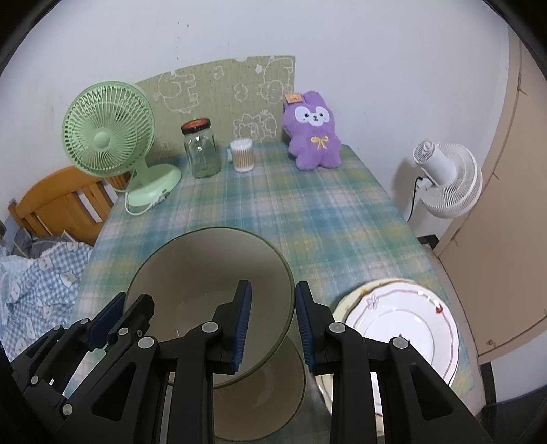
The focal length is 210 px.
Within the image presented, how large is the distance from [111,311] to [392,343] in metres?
0.164

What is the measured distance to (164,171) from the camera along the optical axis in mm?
508

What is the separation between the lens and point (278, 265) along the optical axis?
141mm

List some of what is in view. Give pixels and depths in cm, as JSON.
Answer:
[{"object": "held bowl", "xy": [205, 270], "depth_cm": 16.9}, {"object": "white plate", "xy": [403, 324], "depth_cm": 22.3}]

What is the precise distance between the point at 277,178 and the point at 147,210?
1.054 feet

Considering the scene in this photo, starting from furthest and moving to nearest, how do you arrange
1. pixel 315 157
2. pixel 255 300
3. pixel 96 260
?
pixel 315 157 > pixel 96 260 > pixel 255 300

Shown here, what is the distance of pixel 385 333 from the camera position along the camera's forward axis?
8.71 inches

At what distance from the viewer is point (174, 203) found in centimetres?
44.8

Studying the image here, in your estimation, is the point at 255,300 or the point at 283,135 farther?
the point at 283,135

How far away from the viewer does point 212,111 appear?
1.636 ft

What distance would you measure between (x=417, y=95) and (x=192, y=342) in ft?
2.773

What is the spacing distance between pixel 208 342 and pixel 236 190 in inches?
16.60

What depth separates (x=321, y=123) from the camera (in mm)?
459

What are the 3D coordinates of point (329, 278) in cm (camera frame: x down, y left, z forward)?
(6.9, -8.9, 31.1)

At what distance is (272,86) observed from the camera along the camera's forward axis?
1.533 ft

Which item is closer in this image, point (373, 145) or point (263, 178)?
point (263, 178)

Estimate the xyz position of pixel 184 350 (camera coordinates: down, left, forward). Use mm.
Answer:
(41, 31, 62)

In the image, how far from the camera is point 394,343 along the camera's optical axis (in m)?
0.063
